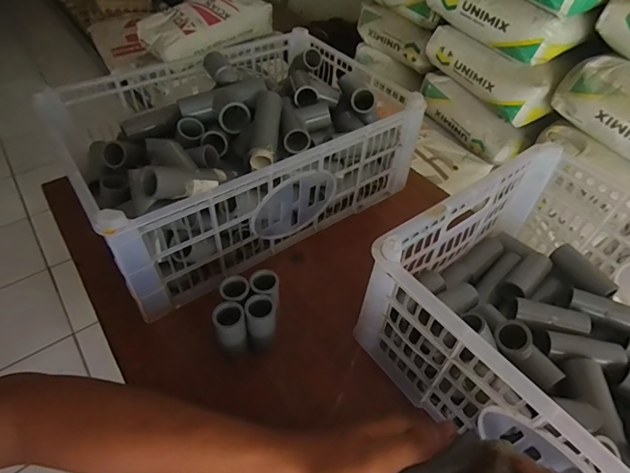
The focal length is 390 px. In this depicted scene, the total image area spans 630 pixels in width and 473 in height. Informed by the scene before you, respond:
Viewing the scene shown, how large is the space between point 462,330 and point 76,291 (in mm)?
1302

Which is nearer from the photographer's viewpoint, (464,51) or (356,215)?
(356,215)

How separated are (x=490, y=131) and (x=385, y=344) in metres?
0.890

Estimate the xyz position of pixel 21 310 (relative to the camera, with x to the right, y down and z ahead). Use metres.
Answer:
(-0.910, 0.229, 1.218)

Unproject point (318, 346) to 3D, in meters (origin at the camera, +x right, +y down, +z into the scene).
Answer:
(0.004, 0.117, 0.419)

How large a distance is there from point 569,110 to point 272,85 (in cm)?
72.4

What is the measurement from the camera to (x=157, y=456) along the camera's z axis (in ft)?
1.011

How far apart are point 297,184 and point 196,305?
178 mm

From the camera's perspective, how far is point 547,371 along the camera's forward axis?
0.350m

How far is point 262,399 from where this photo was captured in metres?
0.378

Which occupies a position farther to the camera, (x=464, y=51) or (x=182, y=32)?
(x=182, y=32)

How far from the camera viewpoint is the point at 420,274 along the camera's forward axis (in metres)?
0.420

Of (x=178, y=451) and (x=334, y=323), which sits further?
(x=334, y=323)

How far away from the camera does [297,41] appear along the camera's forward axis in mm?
634

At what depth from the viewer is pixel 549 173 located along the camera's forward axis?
0.451 metres

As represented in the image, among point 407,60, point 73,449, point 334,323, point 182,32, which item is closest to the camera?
point 73,449

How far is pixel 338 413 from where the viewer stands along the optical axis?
1.243 feet

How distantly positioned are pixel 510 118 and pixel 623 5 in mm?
296

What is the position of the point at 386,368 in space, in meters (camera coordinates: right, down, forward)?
(0.073, 0.135, 0.406)

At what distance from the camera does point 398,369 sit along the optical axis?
0.398 m

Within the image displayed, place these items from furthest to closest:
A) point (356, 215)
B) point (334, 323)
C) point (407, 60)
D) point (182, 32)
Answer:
point (182, 32) → point (407, 60) → point (356, 215) → point (334, 323)

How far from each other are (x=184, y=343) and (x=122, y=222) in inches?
5.91

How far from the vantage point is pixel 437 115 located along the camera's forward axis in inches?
45.54
